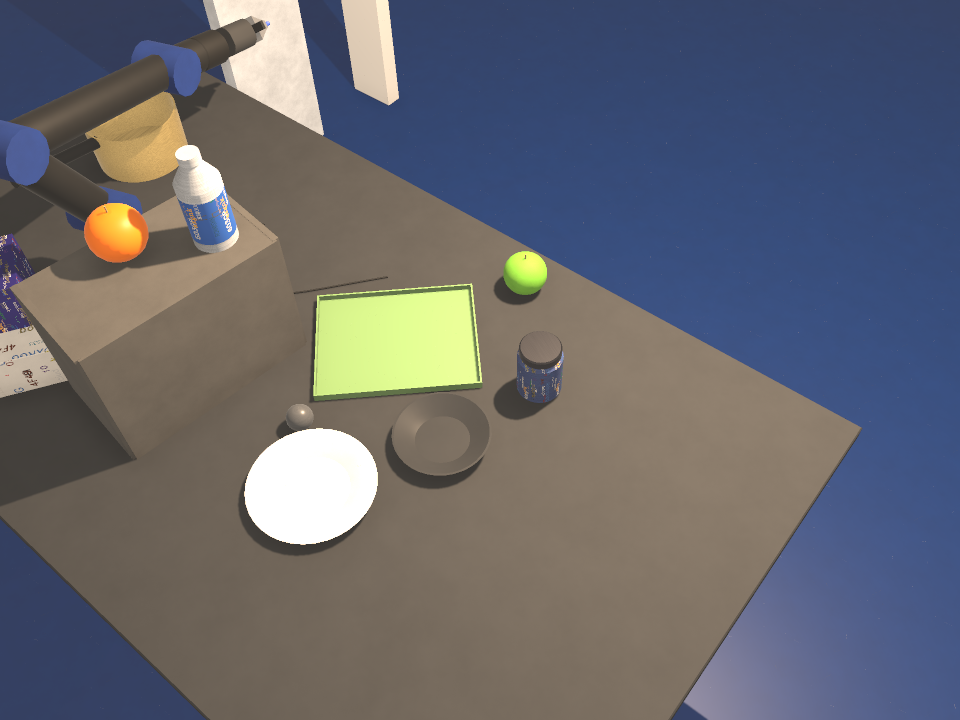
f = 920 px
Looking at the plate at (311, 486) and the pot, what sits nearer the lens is the plate.
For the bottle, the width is 0.06 m.
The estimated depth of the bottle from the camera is 1.19 m.
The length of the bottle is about 0.15 m.
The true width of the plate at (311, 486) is 0.18 m.
